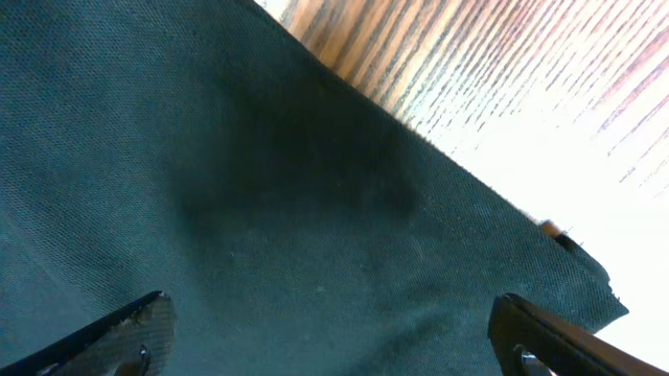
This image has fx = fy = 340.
<question>Determine how far the end effector tips are from the grey garment at x=214, y=182.</question>
<answer>about 2.4 inches</answer>
